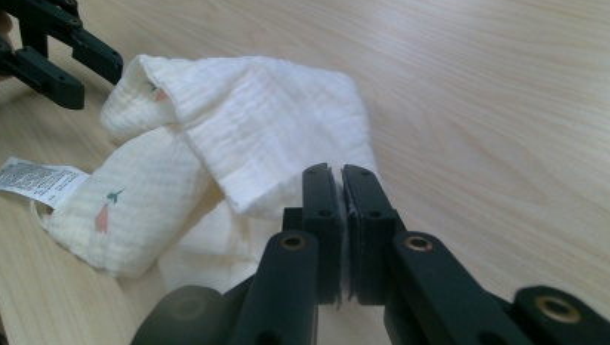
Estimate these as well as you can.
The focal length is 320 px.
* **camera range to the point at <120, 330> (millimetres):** 160
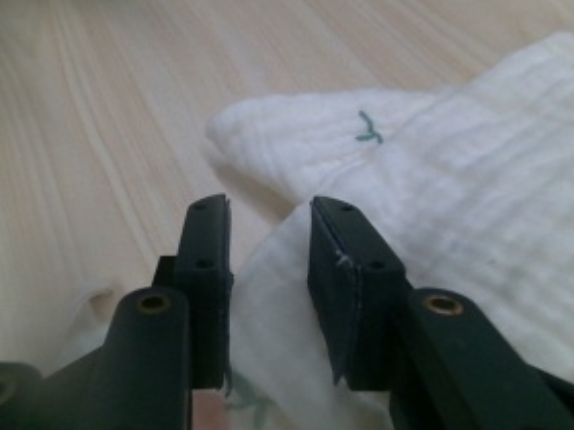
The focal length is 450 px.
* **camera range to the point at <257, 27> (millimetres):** 191
